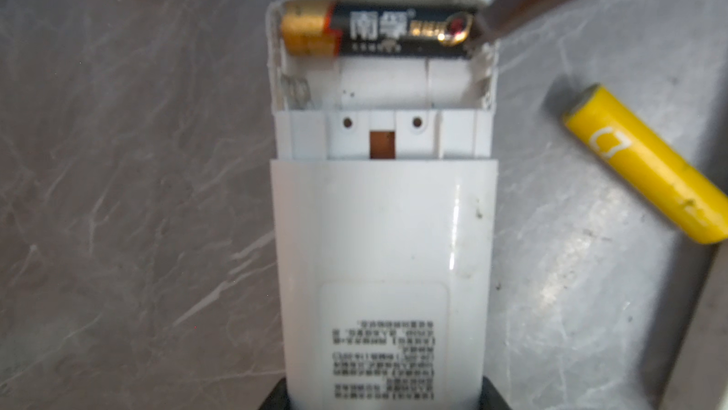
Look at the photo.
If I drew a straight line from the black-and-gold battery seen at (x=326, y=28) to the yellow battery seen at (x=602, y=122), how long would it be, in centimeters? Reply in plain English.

distance from the black-and-gold battery seen at (x=326, y=28) to the yellow battery seen at (x=602, y=122) is roughly 6.3 cm

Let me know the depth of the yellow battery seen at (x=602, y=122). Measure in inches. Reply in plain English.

Measured from the camera, the yellow battery seen at (x=602, y=122) is 2.6 in away.

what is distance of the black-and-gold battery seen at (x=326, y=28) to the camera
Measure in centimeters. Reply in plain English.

The black-and-gold battery seen at (x=326, y=28) lies at roughly 6.7 cm from the camera.

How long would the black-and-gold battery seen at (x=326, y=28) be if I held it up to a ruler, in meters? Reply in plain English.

End to end, the black-and-gold battery seen at (x=326, y=28) spans about 0.041 m.

